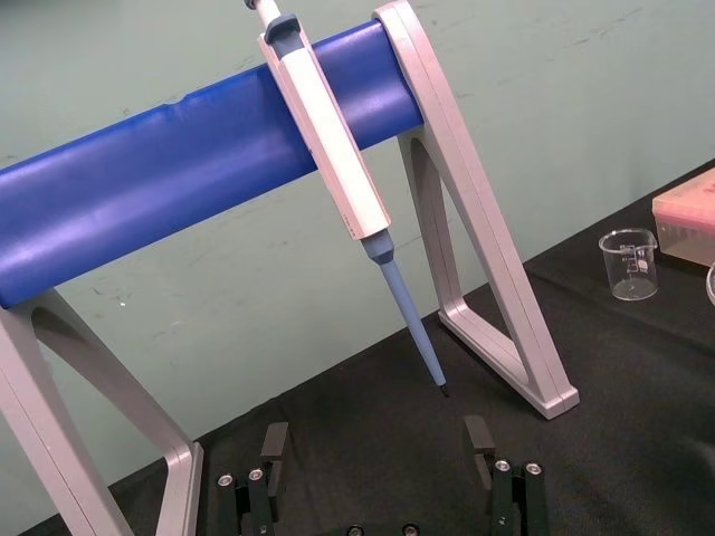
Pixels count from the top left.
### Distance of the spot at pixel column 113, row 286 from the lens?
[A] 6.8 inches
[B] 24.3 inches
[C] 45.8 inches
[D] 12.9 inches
[B]

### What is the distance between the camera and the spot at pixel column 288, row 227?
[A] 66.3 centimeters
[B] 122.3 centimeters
[A]

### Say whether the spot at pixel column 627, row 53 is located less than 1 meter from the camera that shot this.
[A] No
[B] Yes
[B]

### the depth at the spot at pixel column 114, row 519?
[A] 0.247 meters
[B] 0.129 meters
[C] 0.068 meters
[A]

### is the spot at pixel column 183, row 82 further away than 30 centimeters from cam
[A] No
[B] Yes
[B]

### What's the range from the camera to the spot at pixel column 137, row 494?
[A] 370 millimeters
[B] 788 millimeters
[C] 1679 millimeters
[A]

